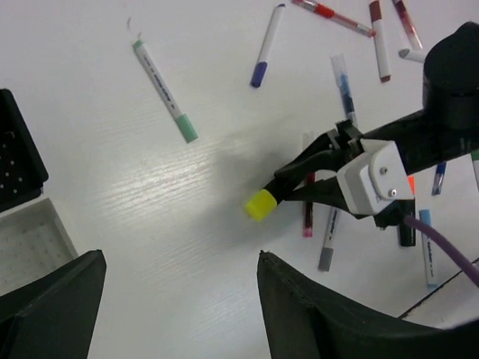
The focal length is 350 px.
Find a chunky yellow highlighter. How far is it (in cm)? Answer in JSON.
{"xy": [263, 203], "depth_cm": 41.7}
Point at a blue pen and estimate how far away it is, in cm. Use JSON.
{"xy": [439, 175], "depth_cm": 57.0}
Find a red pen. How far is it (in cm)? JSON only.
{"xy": [355, 27], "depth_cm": 51.5}
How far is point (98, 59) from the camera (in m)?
0.371
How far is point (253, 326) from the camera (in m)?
0.422
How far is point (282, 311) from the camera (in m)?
0.110
